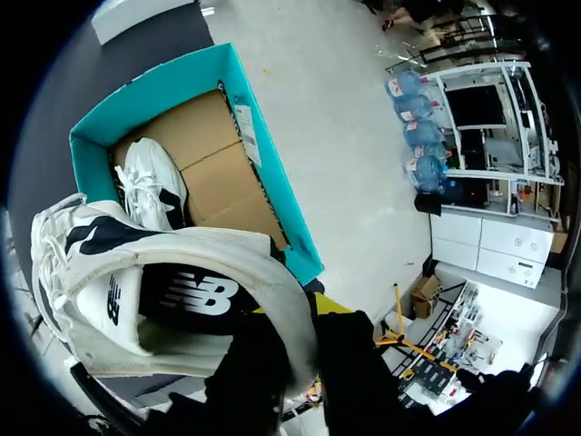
The estimated depth of the spot at pixel x=382, y=322 from the camera is 210 centimetres.
Along the camera's viewing axis, the spot at pixel x=298, y=222 is 29 centimetres out.
Given the spot at pixel x=337, y=141 and the spot at pixel x=422, y=183, the farther one from the lens is the spot at pixel x=422, y=183.
